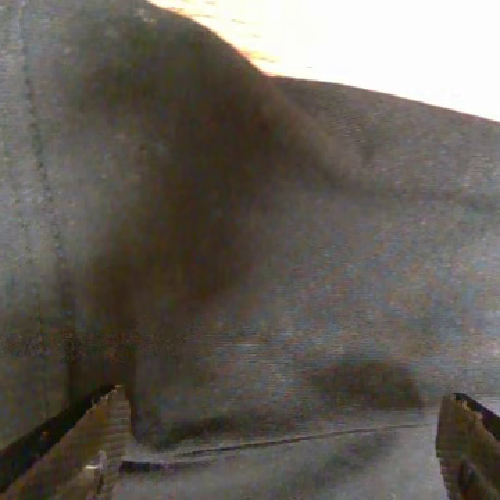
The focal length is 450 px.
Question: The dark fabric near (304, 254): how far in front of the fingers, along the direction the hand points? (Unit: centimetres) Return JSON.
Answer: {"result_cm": 3.5}

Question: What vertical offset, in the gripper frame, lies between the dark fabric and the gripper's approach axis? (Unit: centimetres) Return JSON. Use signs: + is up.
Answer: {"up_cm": 1.9}

